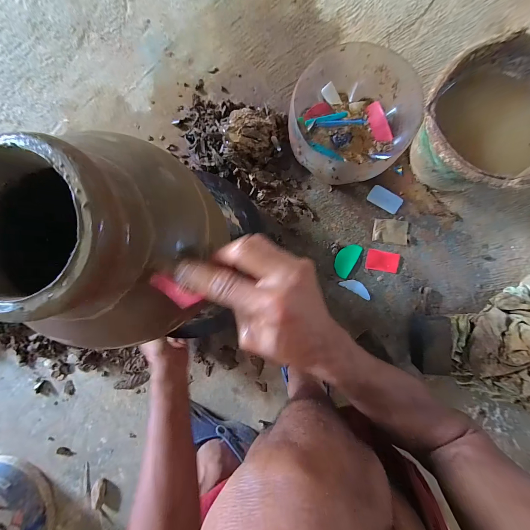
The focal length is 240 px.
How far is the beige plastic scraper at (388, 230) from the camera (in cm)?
56.0
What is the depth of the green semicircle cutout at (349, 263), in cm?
56.8
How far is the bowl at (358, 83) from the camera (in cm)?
51.8
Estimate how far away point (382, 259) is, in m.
0.557
